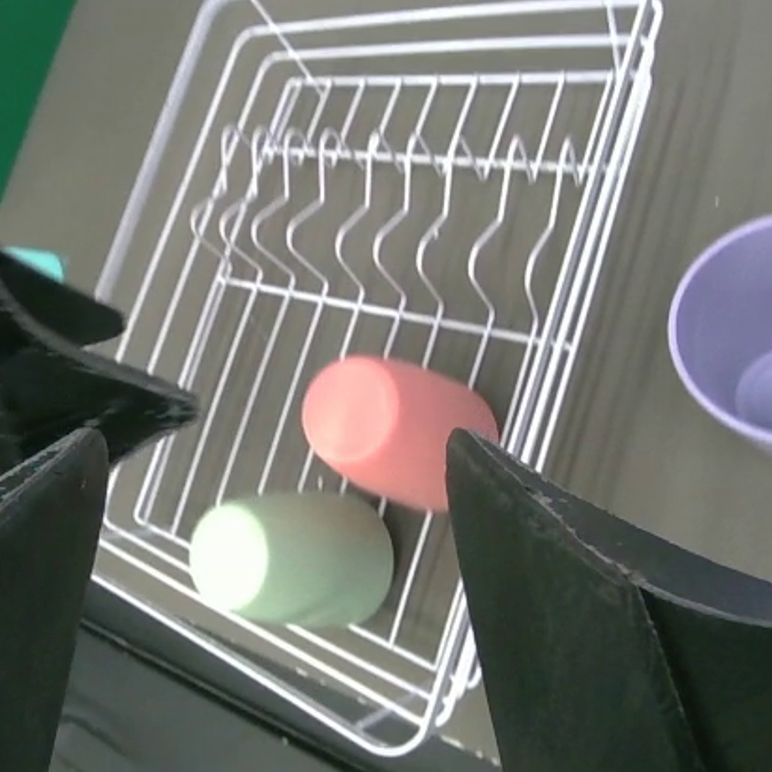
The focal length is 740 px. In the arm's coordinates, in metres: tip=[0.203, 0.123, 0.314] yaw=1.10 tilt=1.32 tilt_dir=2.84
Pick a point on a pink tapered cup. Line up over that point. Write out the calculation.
Pink tapered cup: at (379, 416)
Spot straight below the gripper: (593, 567)
Gap right in the picture ~ -0.059 m
Gap up in the picture ~ 0.060 m
Picture right, in the arm's axes = (cos(yaw), sin(yaw)) = (cos(1.10), sin(1.10)) = (0.454, 0.891)
Picture up, in the arm's axes = (-sin(yaw), cos(yaw)) = (-0.891, 0.454)
Move = gap right * picture right + gap up * picture up = -0.059 * (0.454, 0.891) + 0.060 * (-0.891, 0.454) = (-0.080, -0.025) m
Target = tip + move = (0.203, 0.123) + (-0.080, -0.025) = (0.123, 0.098) m
Length of the move = sqrt((-0.080)**2 + (-0.025)**2) = 0.084 m
Lined up to begin with (within 0.02 m)? 0.084 >= 0.02, so no
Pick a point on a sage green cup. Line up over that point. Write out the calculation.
Sage green cup: at (304, 561)
Spot straight below the gripper: (593, 567)
Gap right in the picture ~ -0.119 m
Gap up in the picture ~ 0.001 m
Picture right, in the arm's axes = (cos(yaw), sin(yaw)) = (cos(1.10), sin(1.10)) = (0.454, 0.891)
Picture up, in the arm's axes = (-sin(yaw), cos(yaw)) = (-0.891, 0.454)
Move = gap right * picture right + gap up * picture up = -0.119 * (0.454, 0.891) + 0.001 * (-0.891, 0.454) = (-0.055, -0.106) m
Target = tip + move = (0.203, 0.123) + (-0.055, -0.106) = (0.148, 0.017) m
Length of the move = sqrt((-0.055)**2 + (-0.106)**2) = 0.119 m
Lined up to begin with (within 0.02 m)? 0.119 >= 0.02, so no
